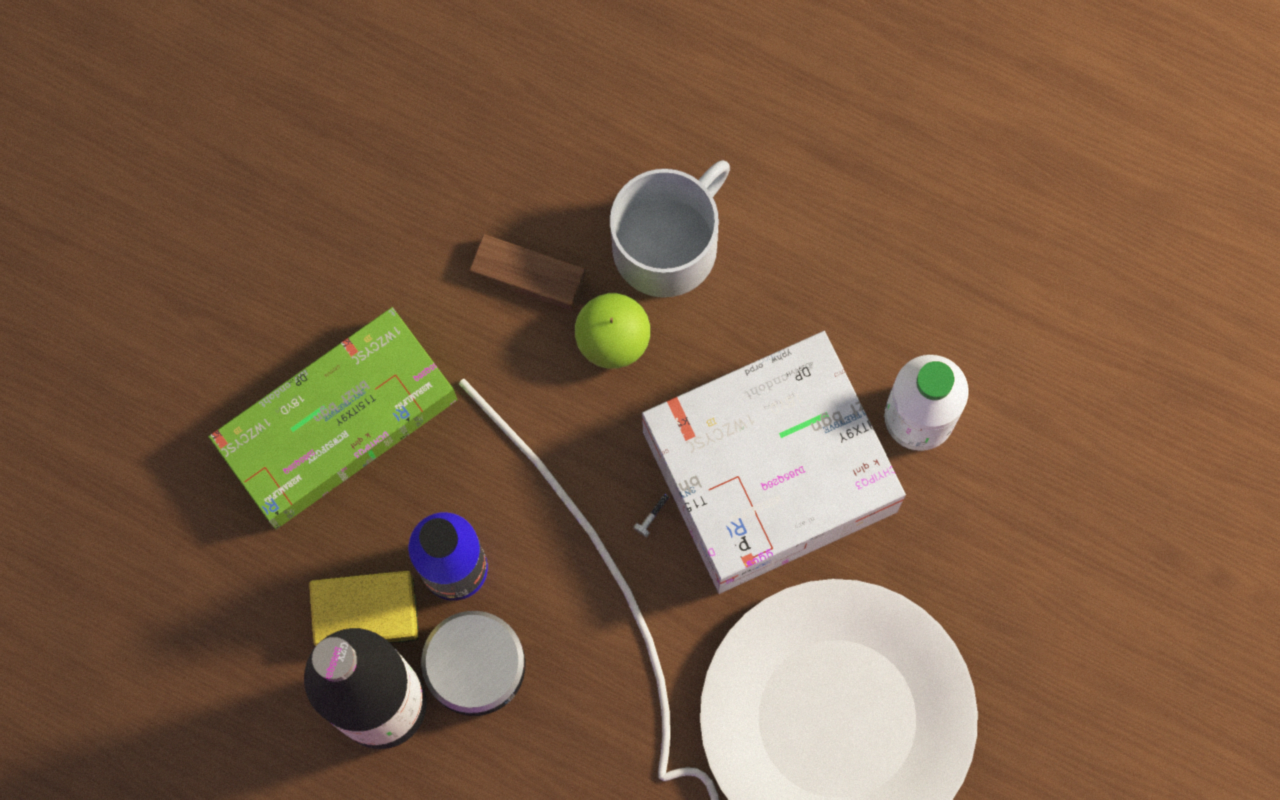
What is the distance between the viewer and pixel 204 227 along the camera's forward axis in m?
2.141

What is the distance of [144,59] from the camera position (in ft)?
7.148

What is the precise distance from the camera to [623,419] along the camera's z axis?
2.096m

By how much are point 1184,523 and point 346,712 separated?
73.6cm

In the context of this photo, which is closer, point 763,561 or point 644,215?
point 763,561

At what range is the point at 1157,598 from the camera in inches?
80.89

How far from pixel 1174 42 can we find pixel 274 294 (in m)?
0.830

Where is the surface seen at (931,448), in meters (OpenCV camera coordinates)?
(0.250, 0.042, 2.086)

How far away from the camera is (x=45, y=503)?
208.6cm

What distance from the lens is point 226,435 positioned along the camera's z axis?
6.745 ft

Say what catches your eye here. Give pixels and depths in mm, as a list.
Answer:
- bottle [925, 402]: 1979 mm
- box [772, 461]: 2006 mm

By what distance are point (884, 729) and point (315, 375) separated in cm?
56.5

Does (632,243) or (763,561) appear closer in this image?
(763,561)

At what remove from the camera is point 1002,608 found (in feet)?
6.740

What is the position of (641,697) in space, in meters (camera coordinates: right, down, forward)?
(0.001, 0.250, 2.041)

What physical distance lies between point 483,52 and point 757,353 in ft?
1.212

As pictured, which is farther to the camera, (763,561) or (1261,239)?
(1261,239)

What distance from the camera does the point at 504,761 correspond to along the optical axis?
2030 millimetres
